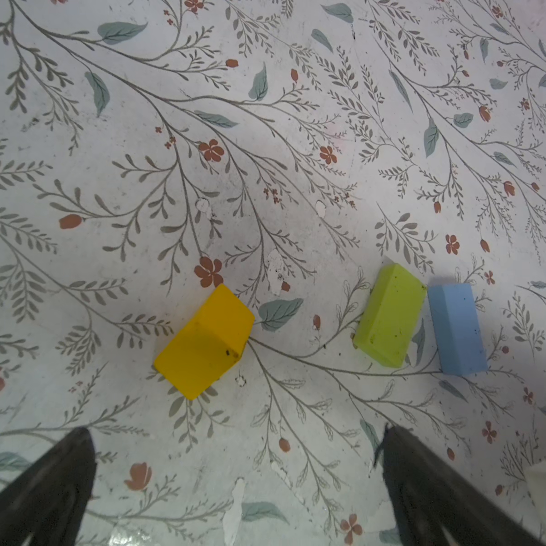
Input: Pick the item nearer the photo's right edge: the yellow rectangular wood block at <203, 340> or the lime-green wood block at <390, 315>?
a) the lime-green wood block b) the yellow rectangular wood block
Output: a
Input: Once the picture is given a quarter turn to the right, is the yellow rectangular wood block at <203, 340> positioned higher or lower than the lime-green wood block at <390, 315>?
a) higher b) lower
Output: a
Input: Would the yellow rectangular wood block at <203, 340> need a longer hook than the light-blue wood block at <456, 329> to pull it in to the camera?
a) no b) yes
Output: a
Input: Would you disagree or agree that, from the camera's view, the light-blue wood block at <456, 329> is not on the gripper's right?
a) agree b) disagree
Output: b
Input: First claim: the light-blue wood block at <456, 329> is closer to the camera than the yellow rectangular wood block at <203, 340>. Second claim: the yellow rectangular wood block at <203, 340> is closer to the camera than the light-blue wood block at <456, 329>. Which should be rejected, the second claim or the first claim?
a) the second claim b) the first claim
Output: b
